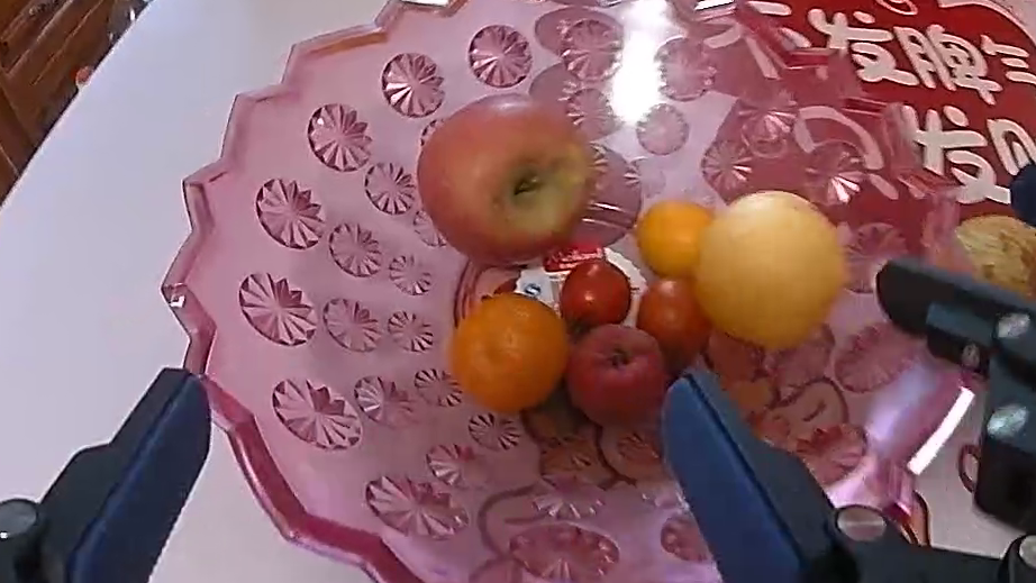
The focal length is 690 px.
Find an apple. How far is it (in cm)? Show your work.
Pixel: (503, 175)
Edges: (432, 221), (583, 137)
Span in pixels = √((583 - 432)² + (221 - 137)²) = 173 px
True span ≈ 6.3 cm
Distance from the camera = focal length × true span / span in pixels = 690 × 6.3 / 173 = 25.1 cm
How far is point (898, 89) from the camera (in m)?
0.335
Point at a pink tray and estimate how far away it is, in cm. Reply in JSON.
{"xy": [317, 298], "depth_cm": 24.0}
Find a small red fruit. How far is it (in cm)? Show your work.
Pixel: (598, 292)
Edges: (560, 299), (631, 286)
Span in pixels = √((631 - 560)² + (299 - 286)²) = 72 px
True span ≈ 2.6 cm
Distance from the camera = focal length × true span / span in pixels = 690 × 2.6 / 72 = 24.9 cm
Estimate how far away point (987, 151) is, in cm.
29.8
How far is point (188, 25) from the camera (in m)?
0.434
